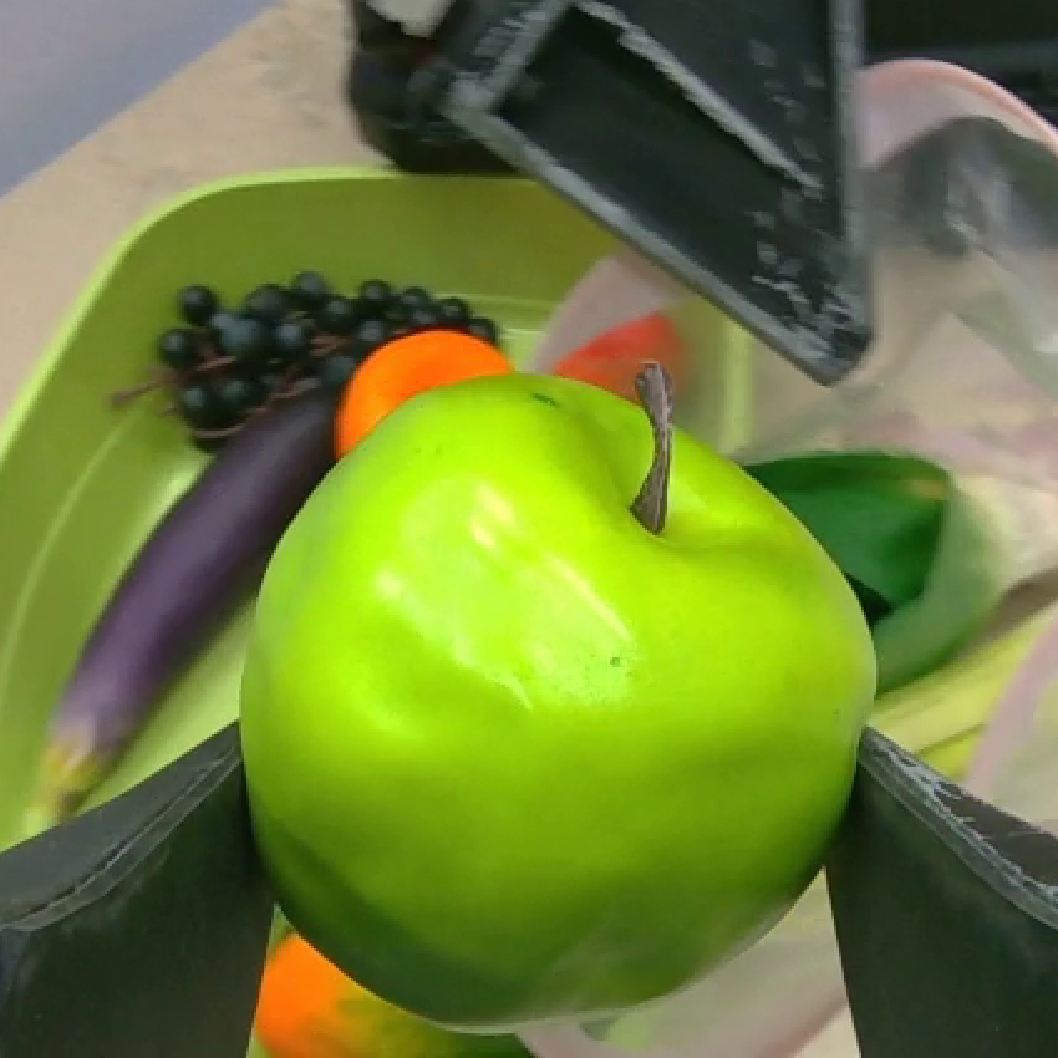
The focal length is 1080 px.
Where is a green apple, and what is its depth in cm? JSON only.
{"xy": [558, 683], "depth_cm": 9.9}
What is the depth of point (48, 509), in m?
0.431
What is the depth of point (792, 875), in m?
0.115
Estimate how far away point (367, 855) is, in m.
0.103
